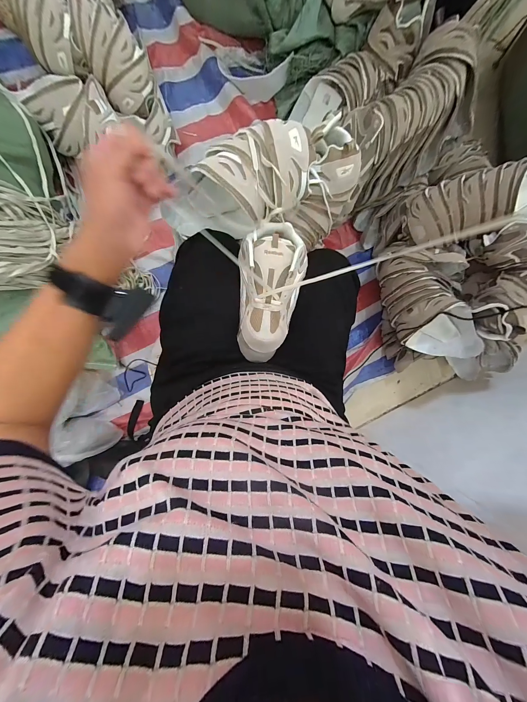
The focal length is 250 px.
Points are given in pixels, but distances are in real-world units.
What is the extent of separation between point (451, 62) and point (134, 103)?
0.76 metres

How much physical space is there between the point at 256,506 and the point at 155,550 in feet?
0.20

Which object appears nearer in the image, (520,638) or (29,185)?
(520,638)

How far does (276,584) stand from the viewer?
0.13 metres

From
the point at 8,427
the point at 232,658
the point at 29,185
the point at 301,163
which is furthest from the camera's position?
the point at 29,185

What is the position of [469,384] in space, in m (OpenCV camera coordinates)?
(0.750, 0.122, 0.917)

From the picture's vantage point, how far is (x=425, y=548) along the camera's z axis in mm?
149

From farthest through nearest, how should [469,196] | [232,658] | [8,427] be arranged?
1. [469,196]
2. [8,427]
3. [232,658]

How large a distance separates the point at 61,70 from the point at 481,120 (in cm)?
139.8

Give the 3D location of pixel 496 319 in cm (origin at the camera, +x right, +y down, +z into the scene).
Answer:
(57.2, -7.7, 61.9)

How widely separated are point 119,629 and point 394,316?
2.768ft

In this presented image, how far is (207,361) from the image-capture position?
48.9 cm

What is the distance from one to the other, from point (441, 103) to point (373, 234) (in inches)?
13.85

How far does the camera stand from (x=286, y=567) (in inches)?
5.46

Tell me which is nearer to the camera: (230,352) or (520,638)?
(520,638)

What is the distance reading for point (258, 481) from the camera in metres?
0.17

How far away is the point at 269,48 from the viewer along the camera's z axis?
26.91 inches

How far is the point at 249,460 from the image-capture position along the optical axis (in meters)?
0.19

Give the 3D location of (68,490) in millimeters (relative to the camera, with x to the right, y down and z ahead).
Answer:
(-168, 120, 218)

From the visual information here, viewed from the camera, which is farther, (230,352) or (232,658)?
(230,352)

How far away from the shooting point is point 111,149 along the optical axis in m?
0.24

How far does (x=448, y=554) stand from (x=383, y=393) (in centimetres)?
88.3

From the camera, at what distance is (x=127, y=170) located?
0.821 ft
